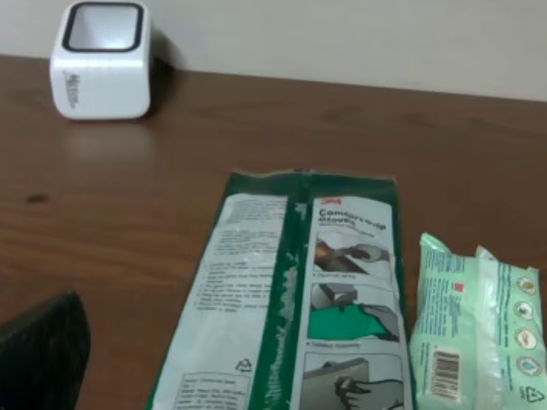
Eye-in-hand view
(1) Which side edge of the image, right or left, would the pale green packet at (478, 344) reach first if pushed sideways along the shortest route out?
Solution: right
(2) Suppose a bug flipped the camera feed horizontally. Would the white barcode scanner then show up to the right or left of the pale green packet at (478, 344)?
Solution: right
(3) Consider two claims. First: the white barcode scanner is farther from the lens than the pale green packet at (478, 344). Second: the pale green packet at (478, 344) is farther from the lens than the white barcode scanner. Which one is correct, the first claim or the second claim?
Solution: the first claim
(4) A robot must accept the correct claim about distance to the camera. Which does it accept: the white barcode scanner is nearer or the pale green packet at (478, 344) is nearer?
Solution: the pale green packet is nearer
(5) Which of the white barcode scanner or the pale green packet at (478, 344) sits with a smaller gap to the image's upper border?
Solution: the white barcode scanner
